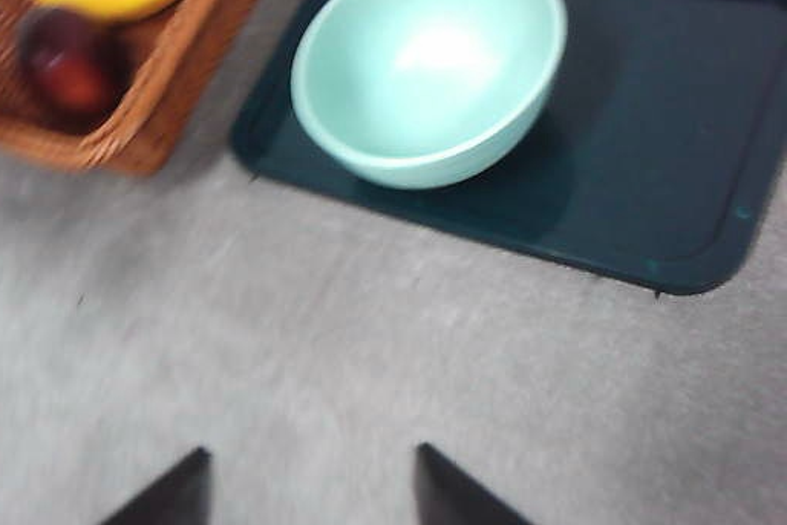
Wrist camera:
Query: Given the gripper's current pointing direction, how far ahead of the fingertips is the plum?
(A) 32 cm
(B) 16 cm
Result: A
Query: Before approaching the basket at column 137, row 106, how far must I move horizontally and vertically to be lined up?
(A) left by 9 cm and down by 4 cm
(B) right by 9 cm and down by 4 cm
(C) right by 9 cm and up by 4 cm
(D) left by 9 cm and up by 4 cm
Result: D
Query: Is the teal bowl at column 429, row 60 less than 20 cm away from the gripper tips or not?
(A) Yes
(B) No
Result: B
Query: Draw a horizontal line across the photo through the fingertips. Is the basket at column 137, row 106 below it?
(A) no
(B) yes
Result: A
